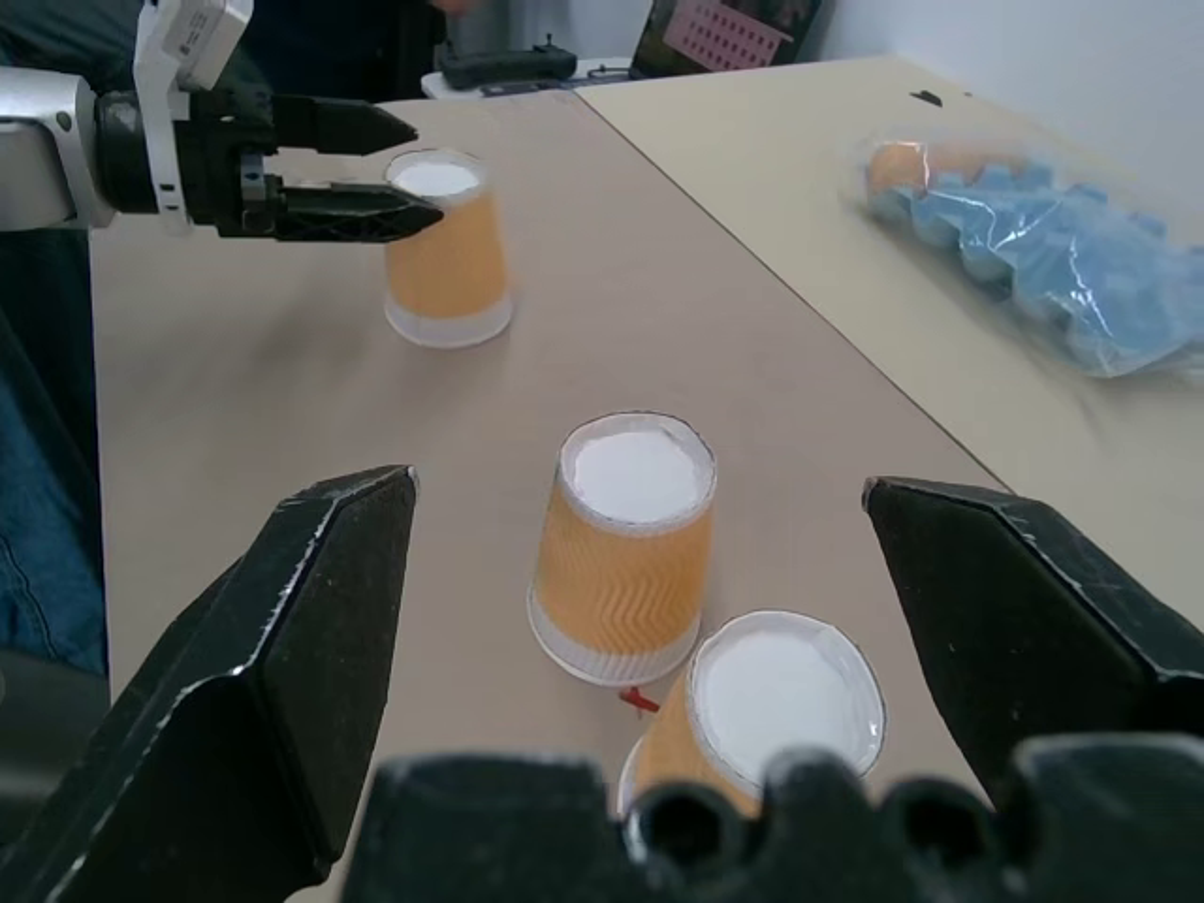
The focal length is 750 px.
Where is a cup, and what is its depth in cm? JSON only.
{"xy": [625, 550], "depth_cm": 24.1}
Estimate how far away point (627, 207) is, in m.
0.545
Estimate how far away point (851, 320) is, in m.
0.459
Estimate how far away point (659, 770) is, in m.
0.221
